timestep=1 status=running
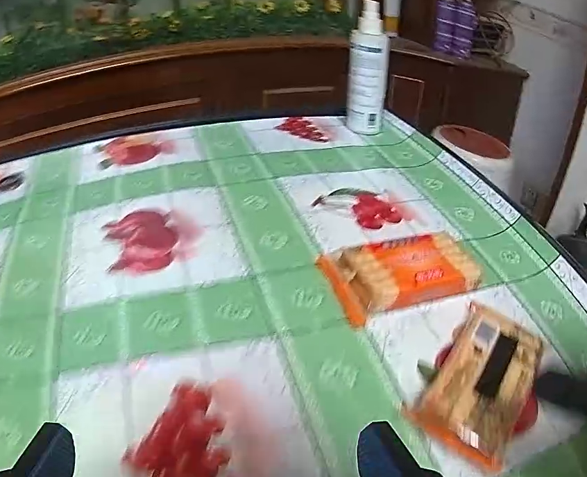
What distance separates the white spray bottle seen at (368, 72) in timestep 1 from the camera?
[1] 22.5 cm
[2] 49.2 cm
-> 2
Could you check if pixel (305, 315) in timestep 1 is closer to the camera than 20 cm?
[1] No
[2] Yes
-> 1
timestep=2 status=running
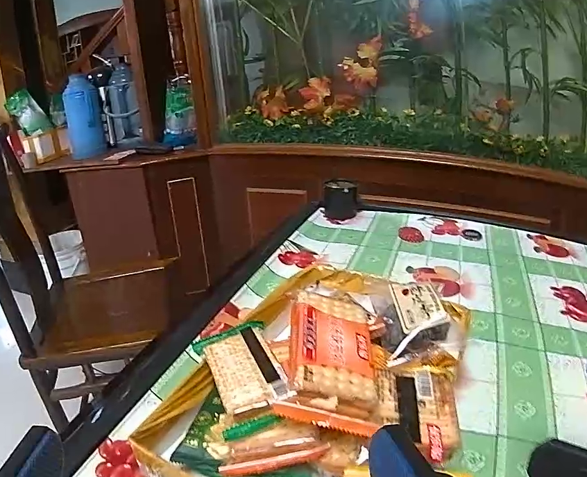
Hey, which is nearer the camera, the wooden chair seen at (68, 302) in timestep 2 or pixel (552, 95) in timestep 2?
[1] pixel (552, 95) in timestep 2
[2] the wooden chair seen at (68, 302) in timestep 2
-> 2
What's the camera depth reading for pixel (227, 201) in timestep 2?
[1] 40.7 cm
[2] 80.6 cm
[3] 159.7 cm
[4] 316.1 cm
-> 3
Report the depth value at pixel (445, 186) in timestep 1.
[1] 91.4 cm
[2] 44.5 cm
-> 2
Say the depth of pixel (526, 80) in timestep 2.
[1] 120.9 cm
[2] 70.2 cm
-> 1
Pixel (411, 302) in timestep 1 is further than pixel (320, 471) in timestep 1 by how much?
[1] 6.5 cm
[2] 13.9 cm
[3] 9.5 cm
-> 3
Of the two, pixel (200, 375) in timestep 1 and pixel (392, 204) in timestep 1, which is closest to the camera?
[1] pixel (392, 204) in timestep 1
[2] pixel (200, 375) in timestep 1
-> 2
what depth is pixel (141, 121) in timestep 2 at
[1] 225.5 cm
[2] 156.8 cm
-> 2
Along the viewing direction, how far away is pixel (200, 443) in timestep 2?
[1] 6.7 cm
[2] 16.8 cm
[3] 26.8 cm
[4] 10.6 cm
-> 3
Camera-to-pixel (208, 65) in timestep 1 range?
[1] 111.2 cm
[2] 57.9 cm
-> 1
